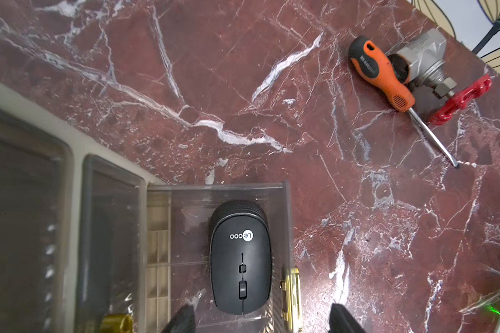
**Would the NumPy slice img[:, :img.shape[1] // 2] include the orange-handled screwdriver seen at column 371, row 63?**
no

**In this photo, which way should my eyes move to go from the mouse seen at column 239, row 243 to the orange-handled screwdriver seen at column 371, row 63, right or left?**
right

